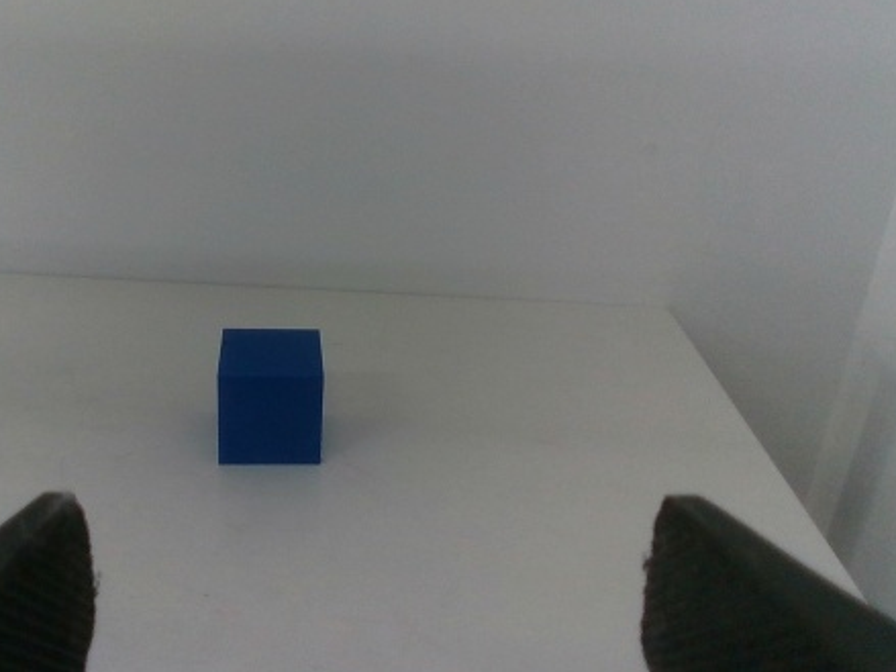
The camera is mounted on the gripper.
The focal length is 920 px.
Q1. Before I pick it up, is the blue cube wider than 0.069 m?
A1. no

